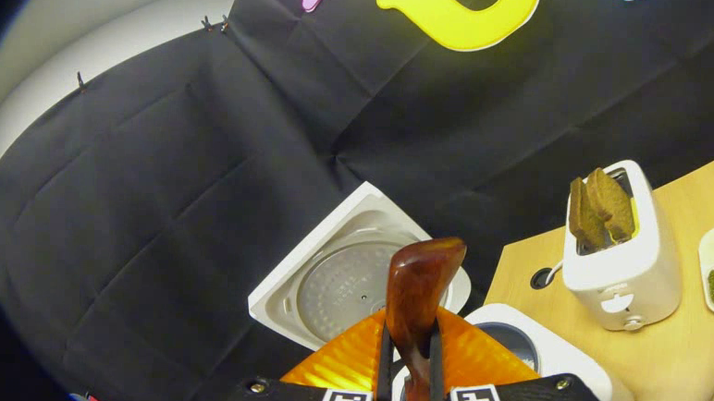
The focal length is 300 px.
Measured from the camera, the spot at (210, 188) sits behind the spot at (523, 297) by 44 centimetres.
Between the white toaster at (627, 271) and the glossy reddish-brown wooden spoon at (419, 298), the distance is 29 centimetres.
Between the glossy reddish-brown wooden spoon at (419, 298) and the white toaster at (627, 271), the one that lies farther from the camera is the white toaster.
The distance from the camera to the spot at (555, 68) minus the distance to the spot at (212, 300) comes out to -39 centimetres.
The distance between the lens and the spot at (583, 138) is 50 centimetres.
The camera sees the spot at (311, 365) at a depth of 9 centimetres.
